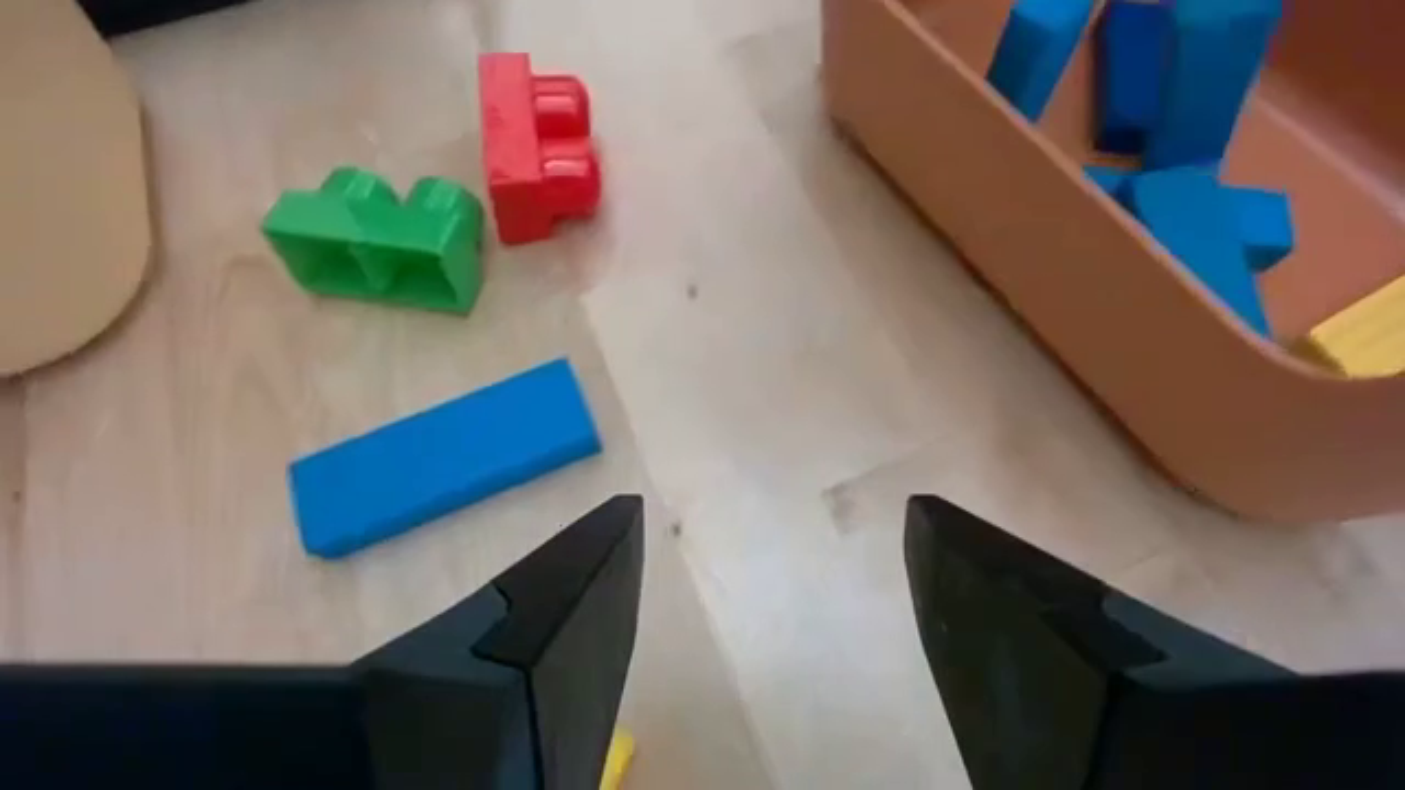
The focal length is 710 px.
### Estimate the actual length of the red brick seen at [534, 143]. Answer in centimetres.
6.7cm

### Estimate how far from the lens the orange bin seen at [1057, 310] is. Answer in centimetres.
21.4cm

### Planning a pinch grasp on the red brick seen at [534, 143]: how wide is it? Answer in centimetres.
3.7cm

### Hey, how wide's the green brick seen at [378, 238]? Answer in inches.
1.7in

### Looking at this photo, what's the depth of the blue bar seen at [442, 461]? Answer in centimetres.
21.1cm

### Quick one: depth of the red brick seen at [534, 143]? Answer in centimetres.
24.0cm

